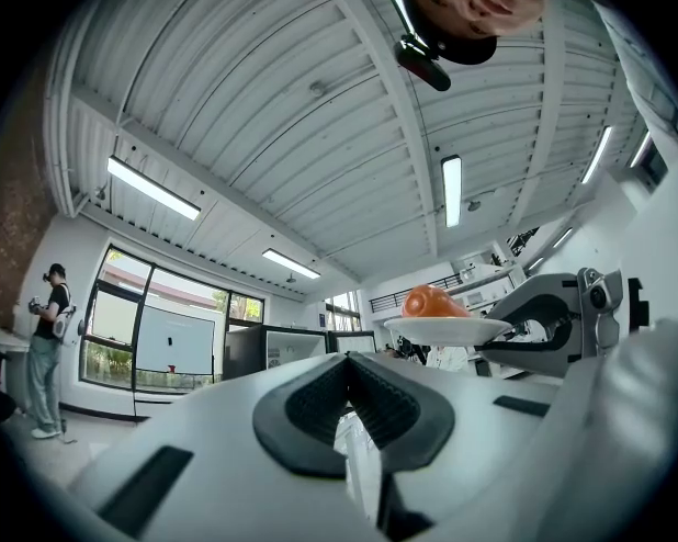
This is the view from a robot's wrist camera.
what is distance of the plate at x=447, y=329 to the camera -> 4.3 in
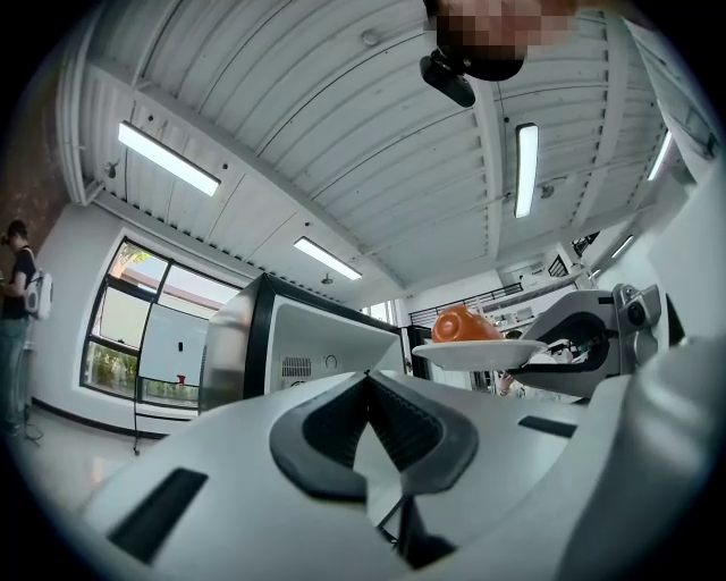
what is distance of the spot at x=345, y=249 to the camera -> 104.1 in
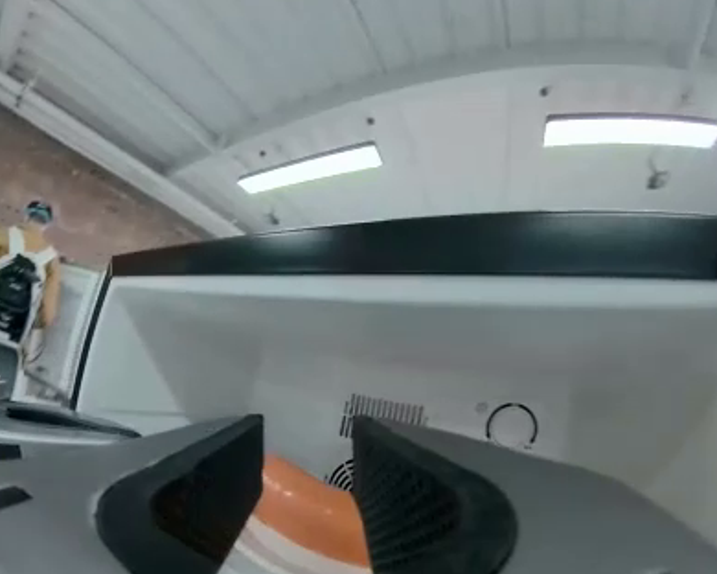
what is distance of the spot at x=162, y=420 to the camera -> 8.2 in
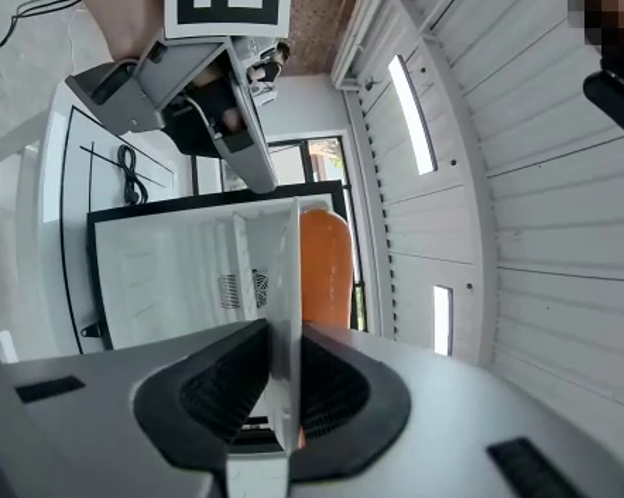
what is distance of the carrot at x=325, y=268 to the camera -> 5.2 in
